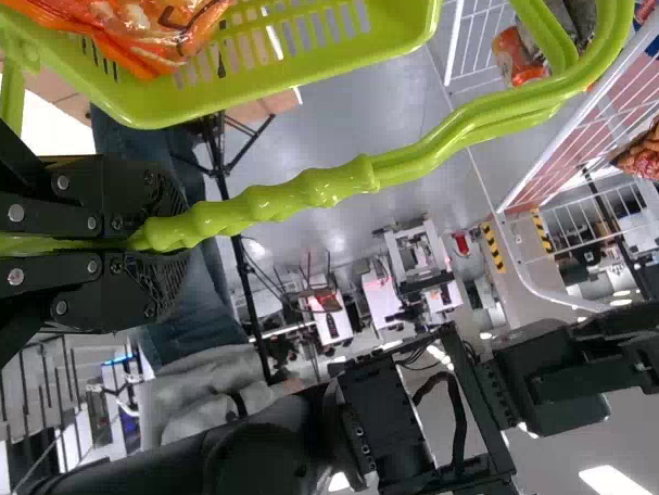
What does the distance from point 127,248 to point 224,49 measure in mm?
202

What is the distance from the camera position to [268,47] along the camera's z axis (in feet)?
0.996

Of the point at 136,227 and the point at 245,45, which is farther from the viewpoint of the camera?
the point at 245,45

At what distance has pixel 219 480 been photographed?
0.256 m

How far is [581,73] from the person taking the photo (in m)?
0.148

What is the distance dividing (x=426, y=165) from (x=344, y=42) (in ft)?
0.636

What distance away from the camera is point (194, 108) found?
30.3cm

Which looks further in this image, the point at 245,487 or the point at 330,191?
the point at 245,487

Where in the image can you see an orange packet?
(152, 20)

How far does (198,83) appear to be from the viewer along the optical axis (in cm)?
30.3

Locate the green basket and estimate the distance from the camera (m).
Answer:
(363, 42), 0.303 m

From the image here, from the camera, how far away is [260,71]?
0.305m

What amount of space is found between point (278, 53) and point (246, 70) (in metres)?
0.026

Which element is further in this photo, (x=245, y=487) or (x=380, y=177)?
(x=245, y=487)

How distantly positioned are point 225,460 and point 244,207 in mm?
183

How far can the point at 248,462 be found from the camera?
260 millimetres

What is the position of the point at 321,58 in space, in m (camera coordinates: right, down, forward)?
(-0.005, -0.137, 0.306)

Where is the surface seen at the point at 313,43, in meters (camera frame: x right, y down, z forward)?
(-0.012, -0.147, 0.305)

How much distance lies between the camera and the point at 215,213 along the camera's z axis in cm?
15.5
